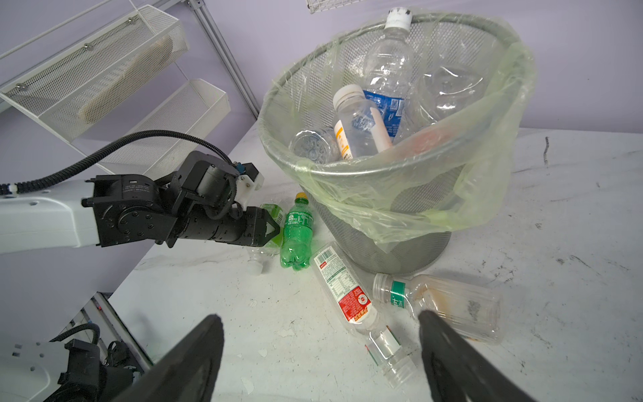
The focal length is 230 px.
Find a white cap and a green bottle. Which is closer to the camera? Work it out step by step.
White cap: at (351, 88), depth ≈ 27.4 cm
Green bottle: at (298, 225), depth ≈ 44.7 cm
Depths: 27.4 < 44.7
Closer to the camera: white cap
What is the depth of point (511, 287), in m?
0.328
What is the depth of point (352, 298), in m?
0.329
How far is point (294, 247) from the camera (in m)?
0.425
